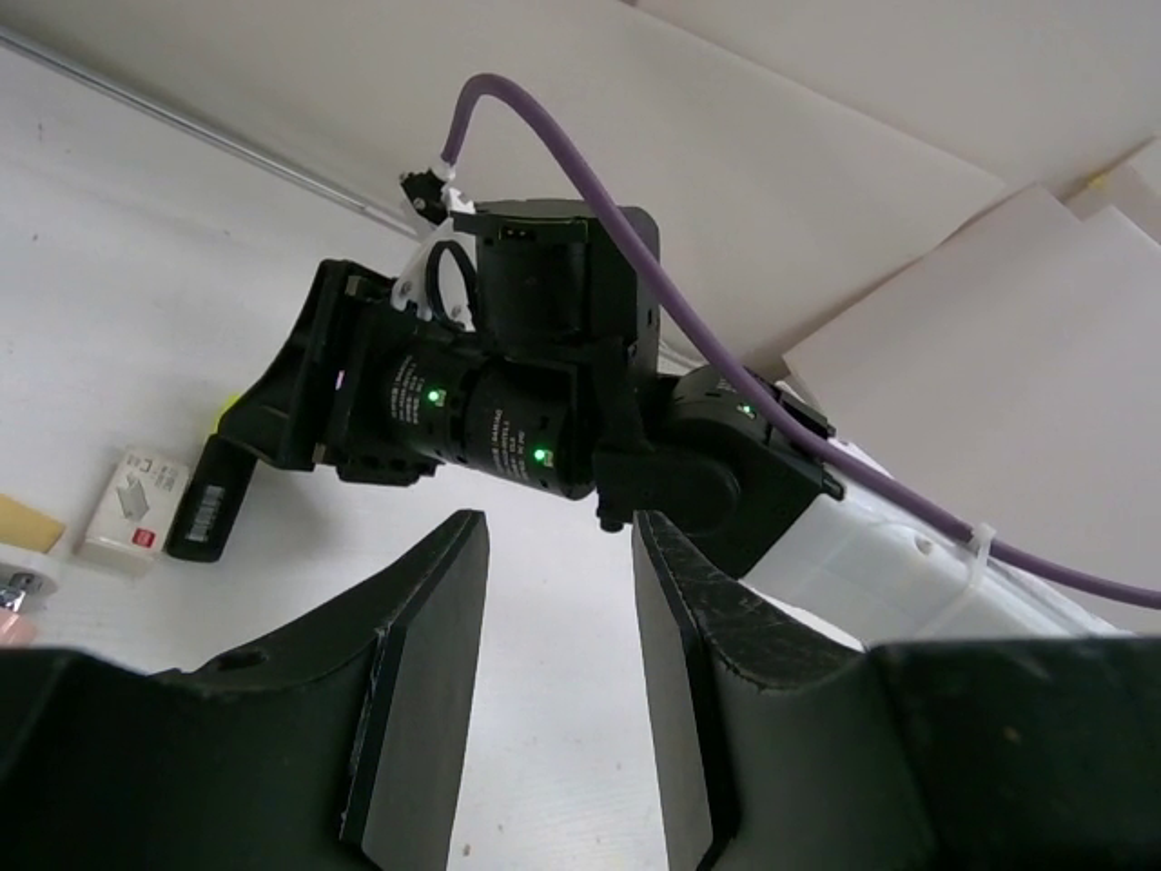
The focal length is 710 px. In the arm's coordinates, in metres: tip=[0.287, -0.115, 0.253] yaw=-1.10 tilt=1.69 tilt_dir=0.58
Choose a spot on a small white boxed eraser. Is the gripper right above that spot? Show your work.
Small white boxed eraser: at (135, 512)
Where the gripper would land: (165, 841)
Offset right in the image ≈ -0.071 m
Offset up in the image ≈ 0.119 m
Image right, in the arm's axes = (cos(yaw), sin(yaw)) = (cos(-1.10), sin(-1.10)) = (0.454, -0.891)
Image up, in the arm's axes = (-sin(yaw), cos(yaw)) = (0.891, 0.454)
Move = offset right · image right + offset up · image up = -0.071 · (0.454, -0.891) + 0.119 · (0.891, 0.454) = (0.074, 0.117) m
Goal = tip + move = (0.287, -0.115) + (0.074, 0.117) = (0.361, 0.002) m
Length of the move = √(0.074² + 0.117²) = 0.138 m
Lined up (within 0.02 m)? 0.138 ≥ 0.02, so no
